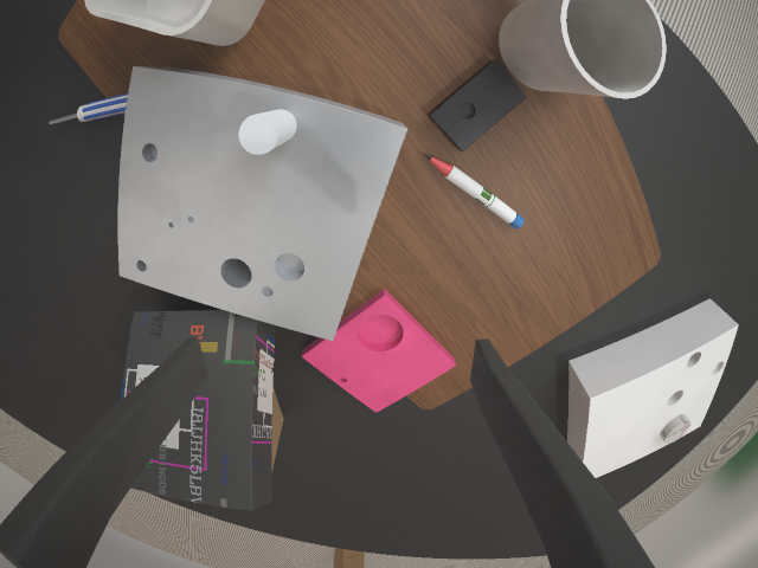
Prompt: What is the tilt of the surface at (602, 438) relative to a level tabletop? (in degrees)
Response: 0

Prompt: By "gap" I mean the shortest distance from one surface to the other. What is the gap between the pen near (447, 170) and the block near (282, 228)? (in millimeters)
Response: 21

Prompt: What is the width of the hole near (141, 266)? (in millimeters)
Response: 10

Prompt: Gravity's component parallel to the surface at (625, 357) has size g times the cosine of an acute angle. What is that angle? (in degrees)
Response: 0

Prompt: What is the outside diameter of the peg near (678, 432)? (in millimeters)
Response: 45

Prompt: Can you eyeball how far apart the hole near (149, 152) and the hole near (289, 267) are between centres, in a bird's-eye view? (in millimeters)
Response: 124

